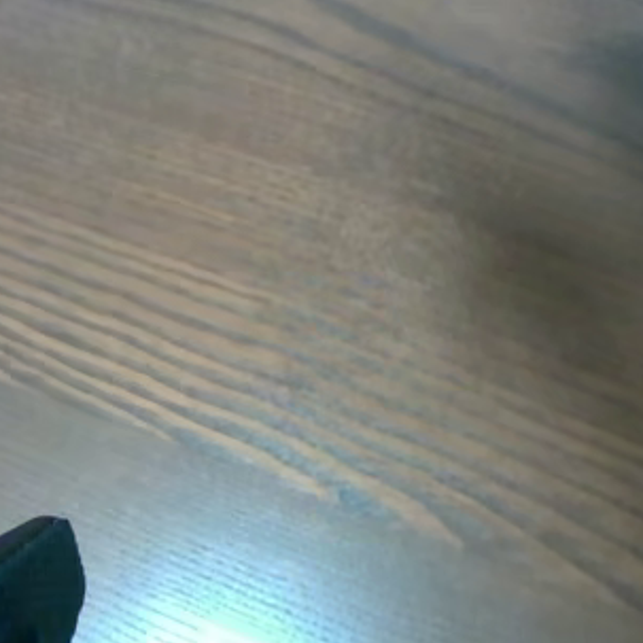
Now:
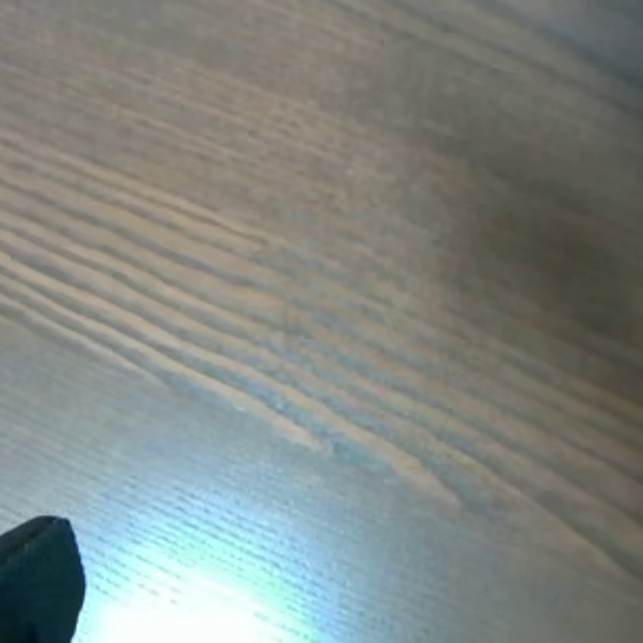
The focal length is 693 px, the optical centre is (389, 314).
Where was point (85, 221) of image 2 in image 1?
[97, 289]
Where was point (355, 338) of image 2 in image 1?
[355, 388]
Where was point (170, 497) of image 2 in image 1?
[184, 550]
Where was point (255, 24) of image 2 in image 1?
[251, 99]
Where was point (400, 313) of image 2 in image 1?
[397, 362]
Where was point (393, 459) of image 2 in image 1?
[397, 503]
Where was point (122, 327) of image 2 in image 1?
[133, 388]
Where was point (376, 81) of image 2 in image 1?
[365, 146]
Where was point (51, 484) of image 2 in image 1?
hidden
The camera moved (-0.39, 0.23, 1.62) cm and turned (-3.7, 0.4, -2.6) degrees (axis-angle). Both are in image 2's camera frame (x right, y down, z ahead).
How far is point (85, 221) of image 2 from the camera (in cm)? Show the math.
Same point in image 1: (97, 289)
Lens distortion: small
With the camera's turn undone = (97, 289) rotated by (3.7, -0.4, 2.6) degrees = (92, 230)
Shift in y = 230 - 221 = 9 px, too small to triangulate
Estimated depth ≈ 30.8 cm
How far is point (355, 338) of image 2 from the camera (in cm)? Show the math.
Same point in image 1: (355, 388)
Lens distortion: small
With the camera's turn undone = (355, 388) rotated by (3.7, -0.4, 2.6) degrees = (348, 341)
Shift in x = 348 - 355 = -7 px, too small to triangulate
Estimated depth ≈ 30.2 cm
